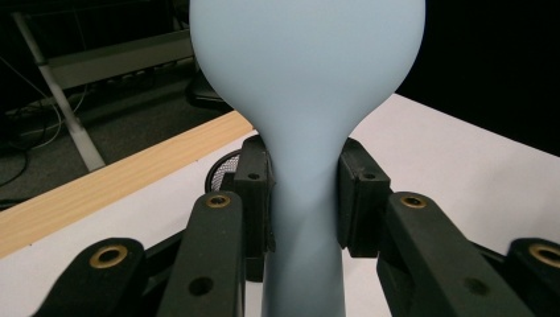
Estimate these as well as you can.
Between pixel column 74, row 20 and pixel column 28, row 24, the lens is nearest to pixel column 28, row 24.
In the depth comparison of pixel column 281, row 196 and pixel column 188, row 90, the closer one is pixel column 281, row 196.
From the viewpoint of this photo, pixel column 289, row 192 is 9.5 centimetres away.
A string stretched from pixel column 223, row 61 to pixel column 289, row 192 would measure 4.6 centimetres.
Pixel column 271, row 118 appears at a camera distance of 9.3 centimetres.
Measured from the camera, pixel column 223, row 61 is 8.7 centimetres away.
